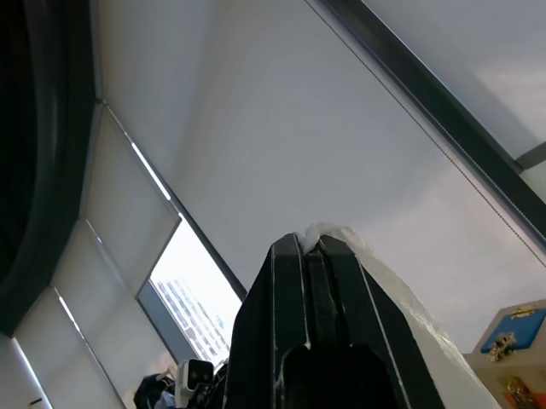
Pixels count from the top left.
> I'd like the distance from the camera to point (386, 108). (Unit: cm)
Approx. 79.9 cm.
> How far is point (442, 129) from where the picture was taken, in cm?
Approx. 72.2 cm.
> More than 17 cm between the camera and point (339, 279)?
No.
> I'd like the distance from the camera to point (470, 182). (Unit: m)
Approx. 0.737 m.
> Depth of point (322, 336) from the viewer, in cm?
Approx. 6.2 cm.
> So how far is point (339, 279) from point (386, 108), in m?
Approx. 0.813 m.
